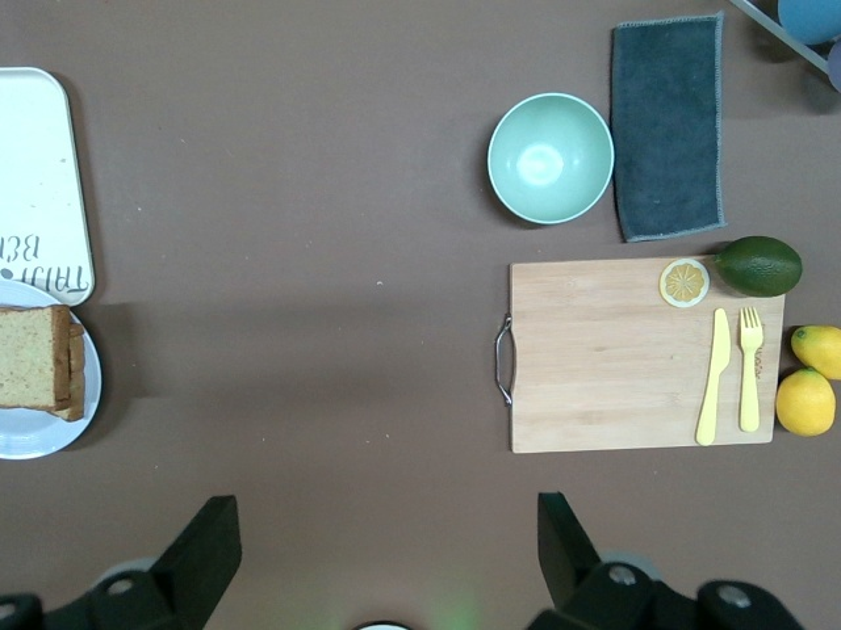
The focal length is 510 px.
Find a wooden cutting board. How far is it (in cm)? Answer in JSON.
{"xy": [611, 361], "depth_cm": 61.5}
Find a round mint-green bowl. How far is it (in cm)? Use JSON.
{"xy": [549, 151], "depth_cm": 56.8}
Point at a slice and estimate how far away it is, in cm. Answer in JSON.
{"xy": [33, 334], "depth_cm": 54.4}
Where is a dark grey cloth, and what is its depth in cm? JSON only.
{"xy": [666, 59], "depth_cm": 55.9}
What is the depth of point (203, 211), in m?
0.589
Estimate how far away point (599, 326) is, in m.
0.607
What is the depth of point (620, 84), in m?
0.563
